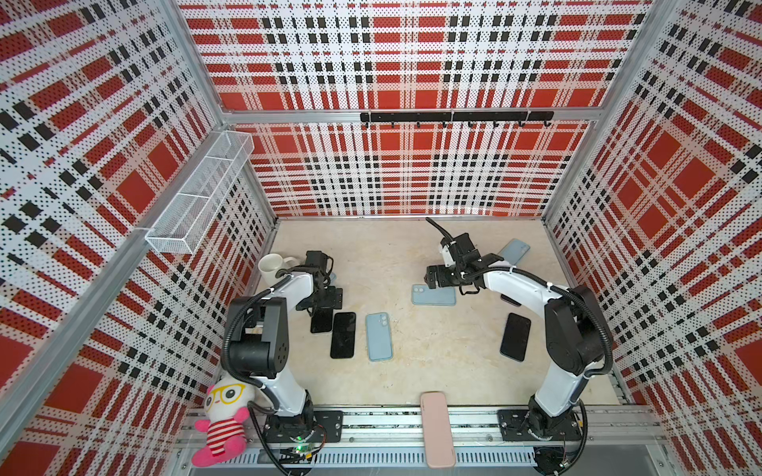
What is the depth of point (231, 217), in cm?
98.8
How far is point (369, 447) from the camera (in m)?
0.727
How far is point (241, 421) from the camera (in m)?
0.708
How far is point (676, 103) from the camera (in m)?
0.693
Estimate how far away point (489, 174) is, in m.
1.126
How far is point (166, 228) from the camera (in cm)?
66.9
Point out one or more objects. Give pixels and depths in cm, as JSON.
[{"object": "black hook rail", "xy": [520, 117], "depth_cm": 89.7}, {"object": "pink phone case", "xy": [437, 433], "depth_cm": 72.4}, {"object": "white wire basket", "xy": [178, 228], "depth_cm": 69.5}, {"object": "pink plush toy", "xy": [224, 427], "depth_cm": 69.6}, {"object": "black phone", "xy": [344, 323], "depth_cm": 92.9}]
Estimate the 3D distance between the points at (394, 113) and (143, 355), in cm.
89.0
